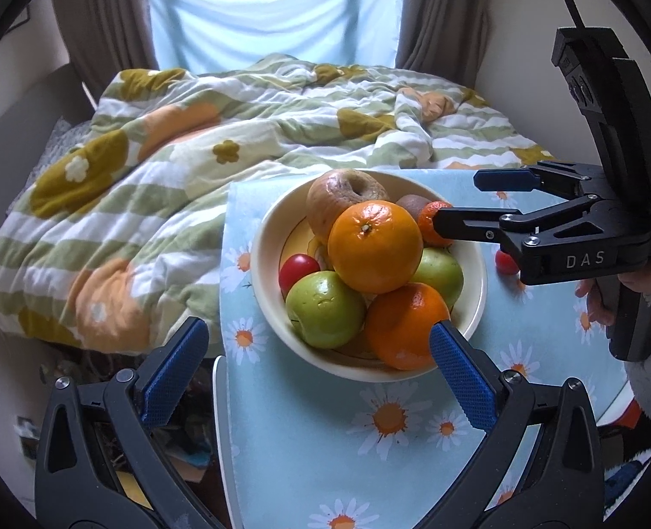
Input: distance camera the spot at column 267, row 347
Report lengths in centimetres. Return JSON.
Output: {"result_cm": 20.0}
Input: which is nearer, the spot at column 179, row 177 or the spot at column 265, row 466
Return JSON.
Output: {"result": "spot at column 265, row 466"}
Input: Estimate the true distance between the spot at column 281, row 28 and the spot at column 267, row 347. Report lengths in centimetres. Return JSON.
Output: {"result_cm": 143.9}
